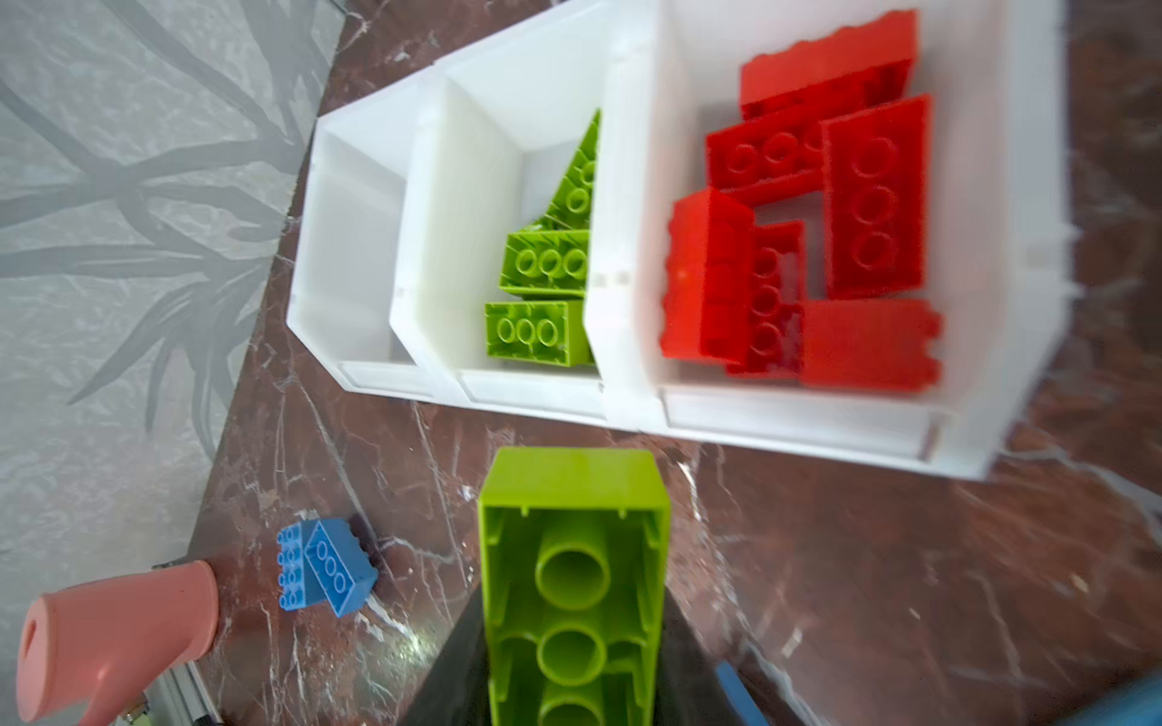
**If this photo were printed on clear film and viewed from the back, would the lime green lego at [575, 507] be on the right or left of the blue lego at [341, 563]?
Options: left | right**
left

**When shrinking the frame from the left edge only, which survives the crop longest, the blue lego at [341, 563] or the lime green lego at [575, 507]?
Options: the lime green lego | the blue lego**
the lime green lego

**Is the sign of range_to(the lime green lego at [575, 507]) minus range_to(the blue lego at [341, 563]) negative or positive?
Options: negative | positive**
negative

